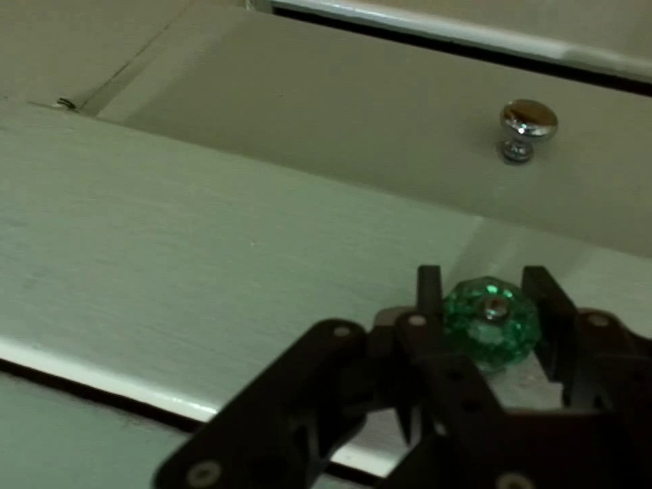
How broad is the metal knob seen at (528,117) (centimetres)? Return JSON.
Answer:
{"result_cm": 2.6}
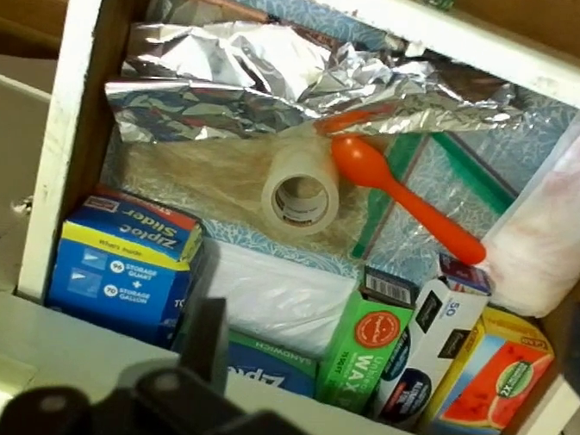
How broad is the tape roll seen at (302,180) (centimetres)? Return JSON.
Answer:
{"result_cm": 5.4}
